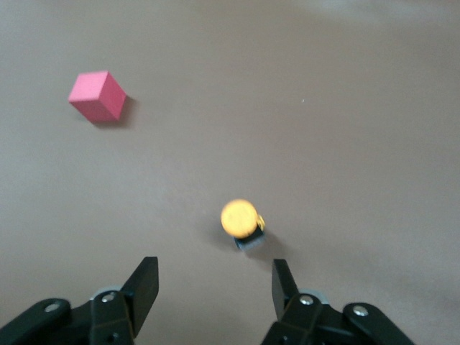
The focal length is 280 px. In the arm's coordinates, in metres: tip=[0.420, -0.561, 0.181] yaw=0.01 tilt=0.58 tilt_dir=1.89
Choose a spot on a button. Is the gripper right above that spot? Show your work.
Button: pixel (240, 220)
Spot straight below the gripper: (255, 296)
Gap right in the image: about -0.002 m
Gap up in the image: about 0.070 m
Image right, in the arm's axes = (cos(yaw), sin(yaw)) = (cos(0.01), sin(0.01)) = (1.000, 0.010)
Image up, in the arm's axes = (-sin(yaw), cos(yaw)) = (-0.010, 1.000)
Move = gap right * image right + gap up * image up = -0.002 * (1.000, 0.010) + 0.070 * (-0.010, 1.000) = (-0.003, 0.070) m
Goal = tip + move = (0.420, -0.561) + (-0.003, 0.070) = (0.417, -0.491) m
Length of the move = sqrt((-0.003)^2 + 0.070^2) = 0.070 m
Lined up (within 0.02 m)? 0.070 >= 0.02, so no
